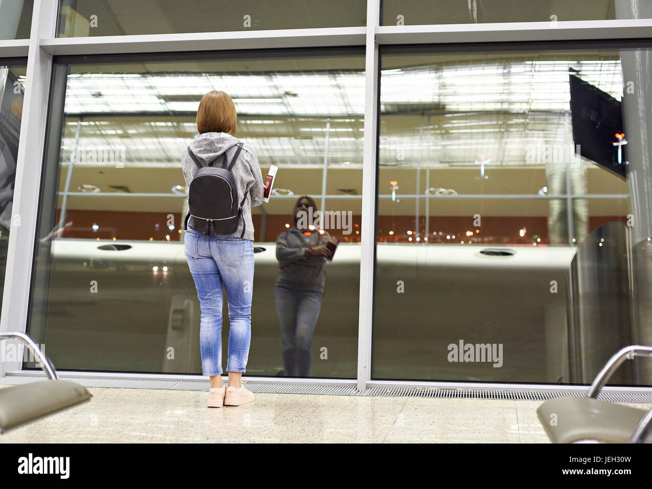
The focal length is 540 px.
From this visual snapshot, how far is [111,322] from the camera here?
4.46 m

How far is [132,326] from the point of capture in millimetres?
4581

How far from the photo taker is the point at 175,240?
4.63 m

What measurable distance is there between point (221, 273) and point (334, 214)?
167 cm

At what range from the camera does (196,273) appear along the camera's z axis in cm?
264

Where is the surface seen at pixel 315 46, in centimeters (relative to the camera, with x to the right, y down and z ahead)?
(-8, -137, 374)

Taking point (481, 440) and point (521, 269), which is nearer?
point (481, 440)

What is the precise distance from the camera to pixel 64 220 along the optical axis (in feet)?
13.7

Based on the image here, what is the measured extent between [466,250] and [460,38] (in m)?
1.46

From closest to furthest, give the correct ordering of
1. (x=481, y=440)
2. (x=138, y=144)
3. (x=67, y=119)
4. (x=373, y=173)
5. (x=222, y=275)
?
(x=481, y=440) < (x=222, y=275) < (x=373, y=173) < (x=67, y=119) < (x=138, y=144)

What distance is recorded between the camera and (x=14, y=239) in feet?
12.0

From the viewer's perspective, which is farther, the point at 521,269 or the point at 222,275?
the point at 521,269

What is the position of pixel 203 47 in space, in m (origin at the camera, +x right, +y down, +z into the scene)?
(-0.87, -1.39, 3.79)

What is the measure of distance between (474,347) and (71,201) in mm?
3244

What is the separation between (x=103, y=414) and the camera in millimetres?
2468

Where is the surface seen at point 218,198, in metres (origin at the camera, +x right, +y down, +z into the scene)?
(-0.50, -0.21, 2.50)

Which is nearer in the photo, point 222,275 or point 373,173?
point 222,275

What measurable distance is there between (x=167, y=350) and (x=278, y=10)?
117 inches

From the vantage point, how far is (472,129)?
411 centimetres

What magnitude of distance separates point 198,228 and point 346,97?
2.17m

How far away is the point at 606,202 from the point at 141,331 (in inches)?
150

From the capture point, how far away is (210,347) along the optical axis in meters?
2.65

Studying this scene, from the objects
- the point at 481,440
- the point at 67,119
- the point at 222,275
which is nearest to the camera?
the point at 481,440
